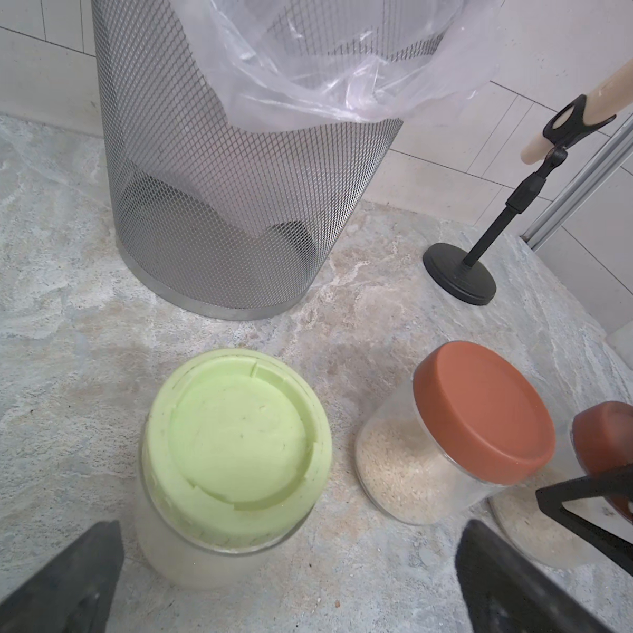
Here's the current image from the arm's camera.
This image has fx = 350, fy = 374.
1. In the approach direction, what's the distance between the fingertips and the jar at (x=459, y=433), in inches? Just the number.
3.5
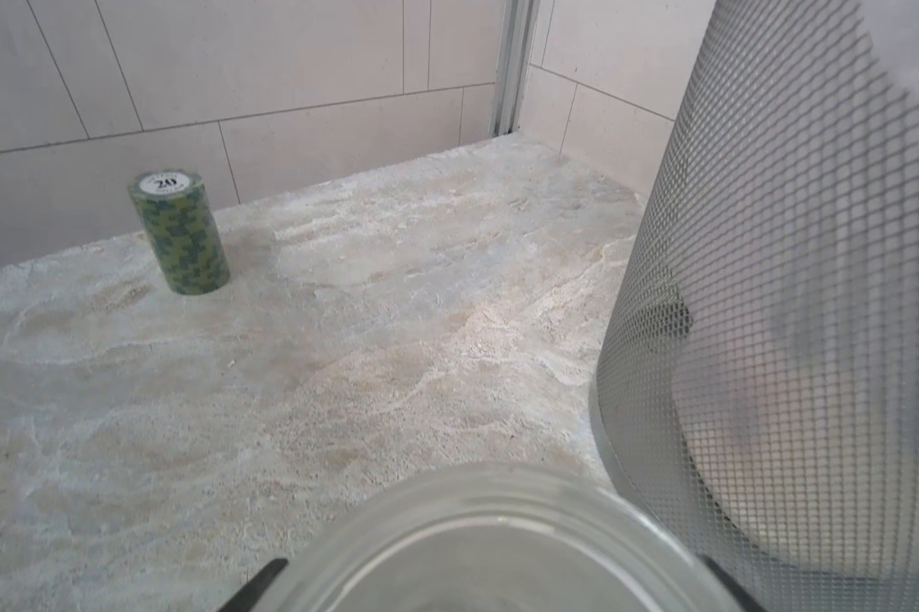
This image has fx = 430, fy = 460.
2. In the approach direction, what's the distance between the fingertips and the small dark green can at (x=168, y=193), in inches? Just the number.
8.3
